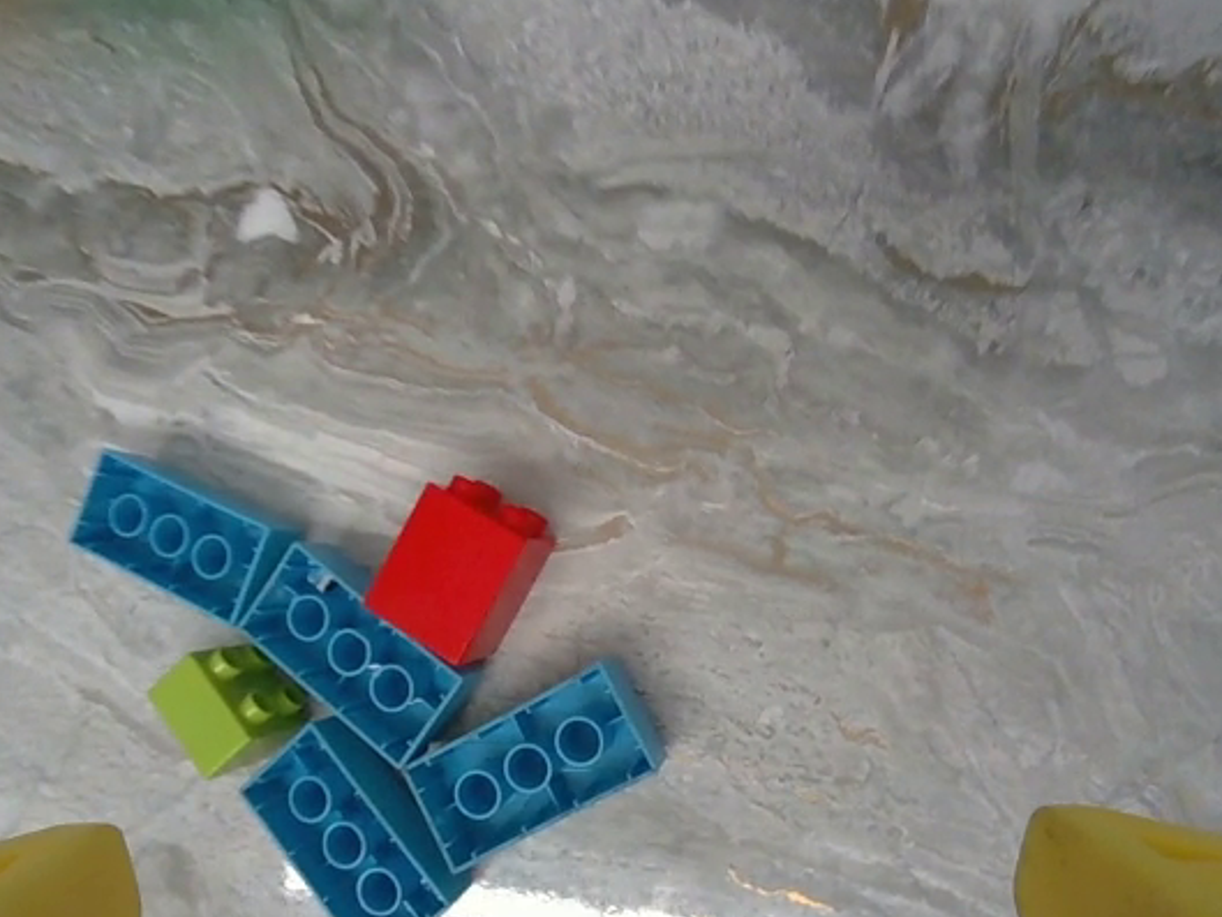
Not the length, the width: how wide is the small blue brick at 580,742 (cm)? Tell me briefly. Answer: About 3.0 centimeters across.
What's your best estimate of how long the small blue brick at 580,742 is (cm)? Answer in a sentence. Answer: I'd say 6.6 centimeters.
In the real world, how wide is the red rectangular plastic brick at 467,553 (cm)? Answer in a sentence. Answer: I'd put it at 3.7 centimeters.
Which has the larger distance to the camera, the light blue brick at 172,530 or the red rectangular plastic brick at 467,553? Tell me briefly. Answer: The light blue brick, by depth.
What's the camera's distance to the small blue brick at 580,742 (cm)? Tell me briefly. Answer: Maybe 24.2 centimeters.
